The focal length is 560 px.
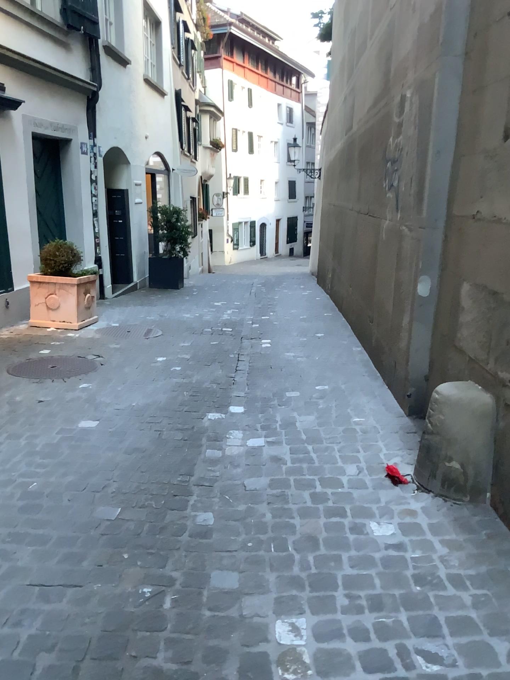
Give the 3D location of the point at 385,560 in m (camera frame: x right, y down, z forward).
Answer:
(0.47, 0.82, 2.03)

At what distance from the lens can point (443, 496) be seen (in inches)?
97.6

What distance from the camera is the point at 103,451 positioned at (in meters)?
2.92

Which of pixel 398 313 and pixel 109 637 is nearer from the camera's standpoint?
pixel 109 637

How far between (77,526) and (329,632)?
1071 millimetres

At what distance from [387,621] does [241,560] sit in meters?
0.56

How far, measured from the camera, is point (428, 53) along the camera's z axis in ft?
10.4

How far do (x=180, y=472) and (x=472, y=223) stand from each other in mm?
1872

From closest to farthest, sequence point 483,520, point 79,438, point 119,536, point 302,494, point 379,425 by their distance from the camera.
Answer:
1. point 119,536
2. point 483,520
3. point 302,494
4. point 79,438
5. point 379,425

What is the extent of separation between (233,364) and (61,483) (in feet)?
7.71

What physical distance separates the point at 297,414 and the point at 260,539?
1420 mm

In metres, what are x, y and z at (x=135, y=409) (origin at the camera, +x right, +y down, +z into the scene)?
(-0.75, 0.48, 3.57)

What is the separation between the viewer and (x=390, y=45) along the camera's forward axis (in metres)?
4.30

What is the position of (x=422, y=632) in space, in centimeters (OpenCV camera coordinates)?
(50, 89, 168)

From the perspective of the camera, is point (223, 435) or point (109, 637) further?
point (223, 435)

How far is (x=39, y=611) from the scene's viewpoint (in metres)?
1.75

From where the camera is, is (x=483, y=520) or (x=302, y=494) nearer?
(x=483, y=520)

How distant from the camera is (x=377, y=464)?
110 inches

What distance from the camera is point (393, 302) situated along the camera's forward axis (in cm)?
401

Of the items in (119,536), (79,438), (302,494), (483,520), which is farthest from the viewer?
(79,438)

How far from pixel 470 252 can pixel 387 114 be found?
78.8 inches

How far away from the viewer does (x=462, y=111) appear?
9.32 feet

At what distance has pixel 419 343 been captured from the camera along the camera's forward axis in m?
3.36
